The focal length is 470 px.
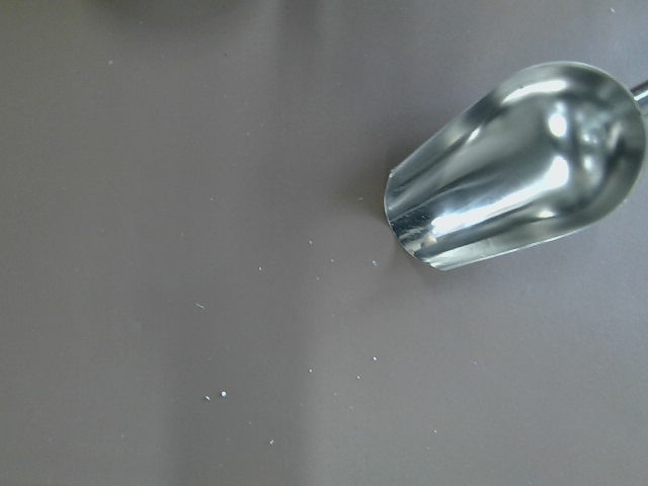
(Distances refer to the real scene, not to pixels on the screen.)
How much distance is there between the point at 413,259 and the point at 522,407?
4.68 inches

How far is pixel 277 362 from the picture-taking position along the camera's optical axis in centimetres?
30.9

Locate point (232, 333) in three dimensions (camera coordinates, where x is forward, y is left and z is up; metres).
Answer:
(0.310, 0.062, -0.061)

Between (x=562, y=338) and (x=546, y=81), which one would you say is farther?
(x=562, y=338)

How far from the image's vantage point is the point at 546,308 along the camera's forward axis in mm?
303

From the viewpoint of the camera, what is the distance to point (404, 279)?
30.6 centimetres

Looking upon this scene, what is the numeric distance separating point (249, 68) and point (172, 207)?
4.15 inches

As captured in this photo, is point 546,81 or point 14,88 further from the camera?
point 14,88

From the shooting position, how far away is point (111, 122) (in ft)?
1.030

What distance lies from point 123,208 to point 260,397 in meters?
0.156

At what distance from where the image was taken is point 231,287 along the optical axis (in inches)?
12.22

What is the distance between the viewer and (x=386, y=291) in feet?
1.006

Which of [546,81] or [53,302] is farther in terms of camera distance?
[53,302]

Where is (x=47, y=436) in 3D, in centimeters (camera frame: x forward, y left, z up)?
(31.4, 18.8, -13.2)

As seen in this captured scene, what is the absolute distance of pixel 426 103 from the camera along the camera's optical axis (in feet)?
1.006

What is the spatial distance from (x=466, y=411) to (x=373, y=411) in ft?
0.198

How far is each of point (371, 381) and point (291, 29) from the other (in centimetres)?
23.8

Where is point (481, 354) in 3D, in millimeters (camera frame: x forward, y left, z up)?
(304, -101, -74)

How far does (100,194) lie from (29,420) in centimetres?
16.0

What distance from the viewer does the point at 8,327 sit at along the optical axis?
31.6 centimetres

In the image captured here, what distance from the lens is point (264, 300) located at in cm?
31.0
